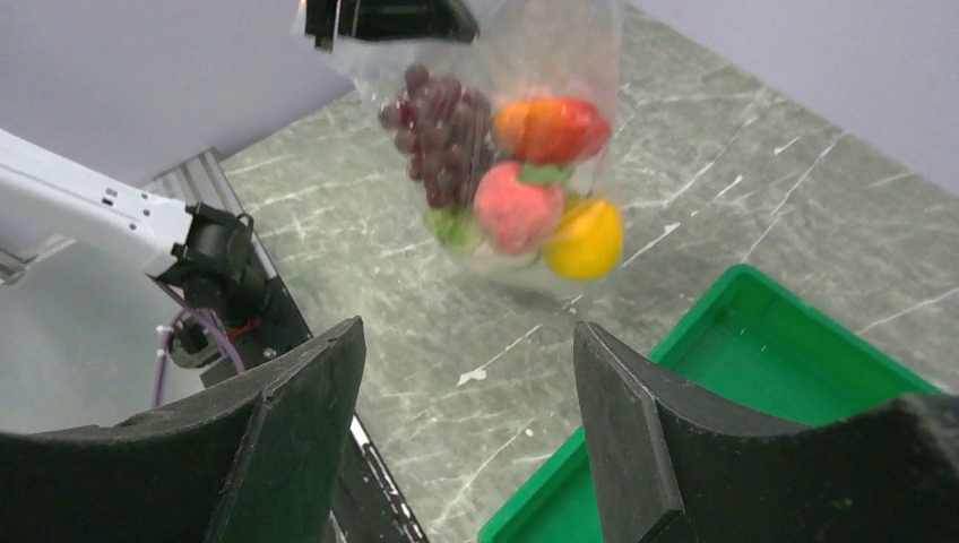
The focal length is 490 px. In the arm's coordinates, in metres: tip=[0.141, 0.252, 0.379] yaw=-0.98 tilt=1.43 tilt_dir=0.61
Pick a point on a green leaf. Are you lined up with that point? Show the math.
Green leaf: pixel (546, 174)
Going straight down, the gripper lands at: (529, 486)
Offset right in the picture ≈ 0.031 m
Offset up in the picture ≈ 0.207 m
Picture right, in the arm's axes = (cos(yaw), sin(yaw)) = (cos(-0.98), sin(-0.98)) = (0.557, -0.830)
Picture up, in the arm's axes = (-sin(yaw), cos(yaw)) = (0.830, 0.557)
Move = offset right · picture right + offset up · picture up = 0.031 · (0.557, -0.830) + 0.207 · (0.830, 0.557) = (0.189, 0.090) m
New position = tip + move = (0.141, 0.252) + (0.189, 0.090) = (0.330, 0.342) m
Length of the move = √(0.189² + 0.090²) = 0.209 m
Lined up (within 0.02 m)? 0.209 ≥ 0.02, so no
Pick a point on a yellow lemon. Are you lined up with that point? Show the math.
Yellow lemon: pixel (585, 240)
Going straight down, the gripper lands at: (529, 486)
Offset right in the picture ≈ 0.060 m
Offset up in the picture ≈ 0.174 m
Picture right, in the arm's axes = (cos(yaw), sin(yaw)) = (cos(-0.98), sin(-0.98)) = (0.557, -0.830)
Picture up, in the arm's axes = (-sin(yaw), cos(yaw)) = (0.830, 0.557)
Move = offset right · picture right + offset up · picture up = 0.060 · (0.557, -0.830) + 0.174 · (0.830, 0.557) = (0.178, 0.047) m
New position = tip + move = (0.141, 0.252) + (0.178, 0.047) = (0.319, 0.299) m
Length of the move = √(0.178² + 0.047²) = 0.184 m
Lined up (within 0.02 m)? 0.184 ≥ 0.02, so no
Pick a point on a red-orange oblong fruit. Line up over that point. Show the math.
Red-orange oblong fruit: pixel (551, 127)
Going straight down, the gripper lands at: (529, 486)
Offset right in the picture ≈ 0.037 m
Offset up in the picture ≈ 0.220 m
Picture right, in the arm's axes = (cos(yaw), sin(yaw)) = (cos(-0.98), sin(-0.98)) = (0.557, -0.830)
Picture up, in the arm's axes = (-sin(yaw), cos(yaw)) = (0.830, 0.557)
Move = offset right · picture right + offset up · picture up = 0.037 · (0.557, -0.830) + 0.220 · (0.830, 0.557) = (0.203, 0.092) m
New position = tip + move = (0.141, 0.252) + (0.203, 0.092) = (0.344, 0.344) m
Length of the move = √(0.203² + 0.092²) = 0.223 m
Lined up before moving (within 0.02 m)? 0.223 ≥ 0.02, so no
